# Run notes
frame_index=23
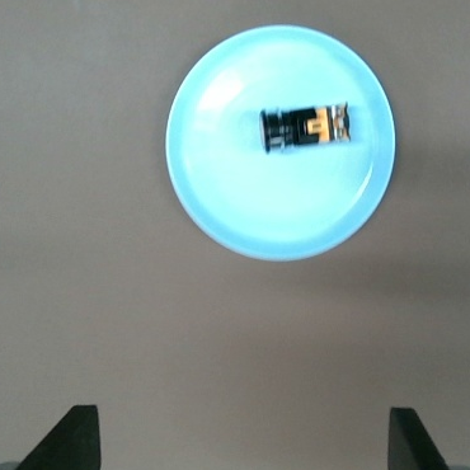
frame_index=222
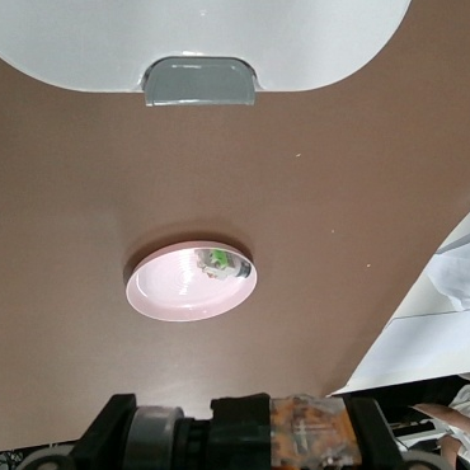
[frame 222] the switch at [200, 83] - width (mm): 26
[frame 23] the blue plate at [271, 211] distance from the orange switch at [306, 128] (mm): 84
